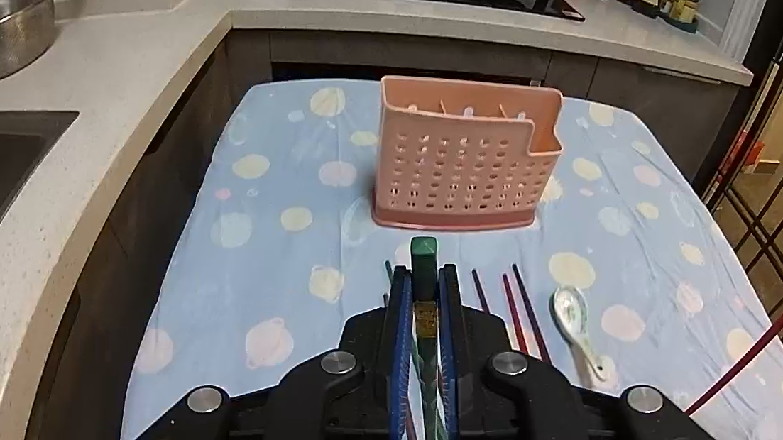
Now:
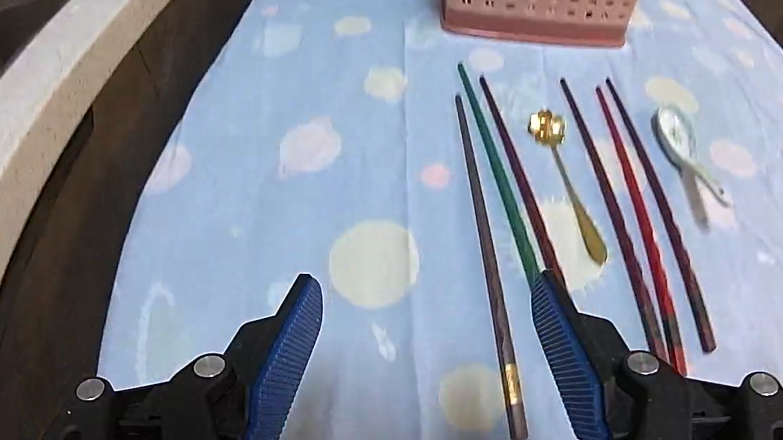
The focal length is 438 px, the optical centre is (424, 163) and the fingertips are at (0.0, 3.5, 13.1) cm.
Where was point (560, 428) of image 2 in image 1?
out of view
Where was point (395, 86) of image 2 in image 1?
[333, 286]
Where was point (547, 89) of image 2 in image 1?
[460, 281]
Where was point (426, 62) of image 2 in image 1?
[359, 259]
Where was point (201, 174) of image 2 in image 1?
[183, 359]
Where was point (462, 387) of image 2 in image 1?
out of view
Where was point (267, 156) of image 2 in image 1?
[235, 348]
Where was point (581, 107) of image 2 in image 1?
[487, 296]
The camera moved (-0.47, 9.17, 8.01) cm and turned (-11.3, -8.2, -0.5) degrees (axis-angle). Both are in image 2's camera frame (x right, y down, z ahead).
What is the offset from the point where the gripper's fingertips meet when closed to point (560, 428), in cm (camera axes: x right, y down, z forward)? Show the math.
Same point in image 1: out of view, so can't triangulate
Depth by eye ≈ 18.1 cm
Right of the camera ≈ 6.8 cm
Down from the camera ≈ 13.2 cm
From the fingertips = (right, down, depth) - fingertips = (6.8, 13.2, 18.1) - (0.0, 3.5, 13.1) = (6.8, 9.7, 5.0) cm
Is that point where the fingertips would close? no
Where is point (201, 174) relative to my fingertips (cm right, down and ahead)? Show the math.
Same point in image 1: (183, 359)
Lens distortion: too large to triangulate
Depth by eye ≈ 27.0 cm
Right of the camera ≈ -15.1 cm
Down from the camera ≈ 0.7 cm
From the fingertips = (right, down, depth) - fingertips = (-15.1, 0.7, 27.0) - (0.0, 3.5, 13.1) = (-15.1, -2.8, 13.9) cm
Is that point where the fingertips would close? no
